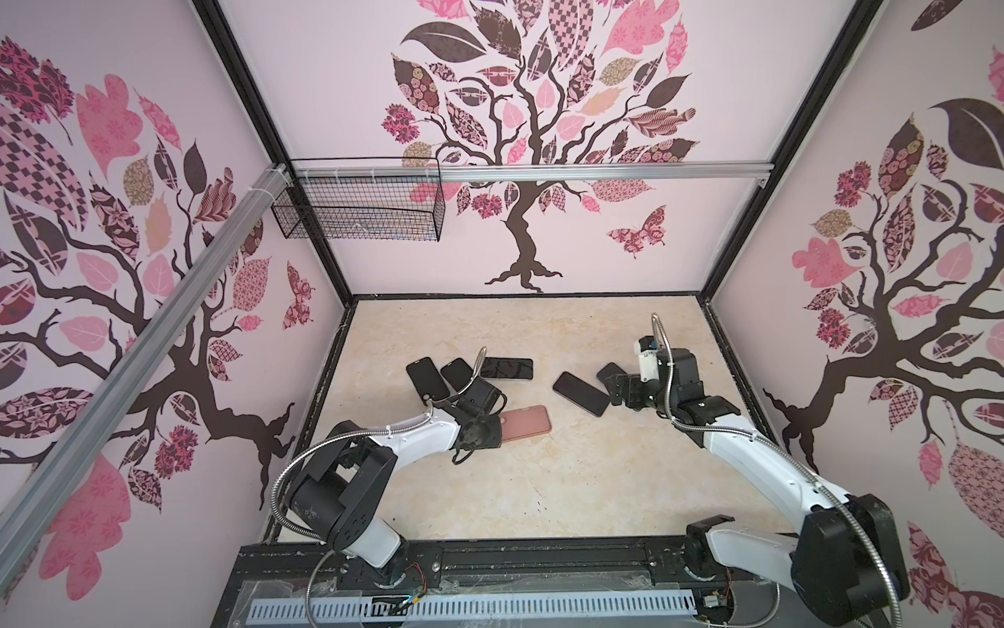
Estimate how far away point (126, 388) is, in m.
0.517
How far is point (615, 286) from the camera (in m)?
1.257
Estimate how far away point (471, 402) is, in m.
0.734
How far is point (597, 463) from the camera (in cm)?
89.0
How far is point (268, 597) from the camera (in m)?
0.717
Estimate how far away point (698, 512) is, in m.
0.818
